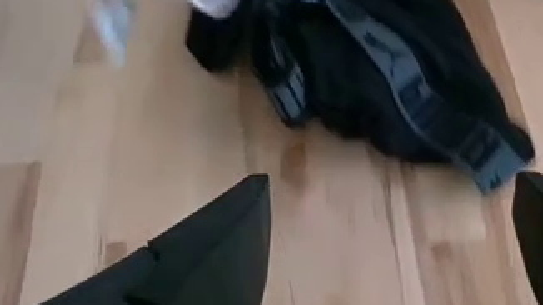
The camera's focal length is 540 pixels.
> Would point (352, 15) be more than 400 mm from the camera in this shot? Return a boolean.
false
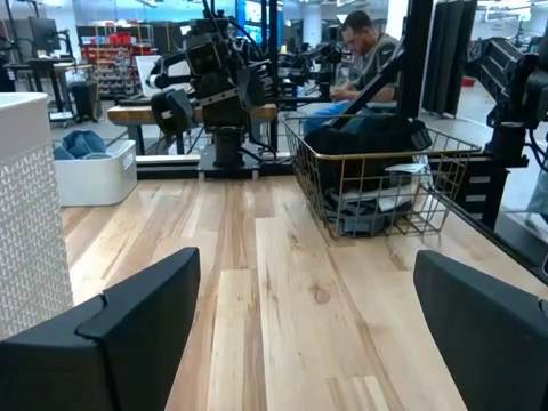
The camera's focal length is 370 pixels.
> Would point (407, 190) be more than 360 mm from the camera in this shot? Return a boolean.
true
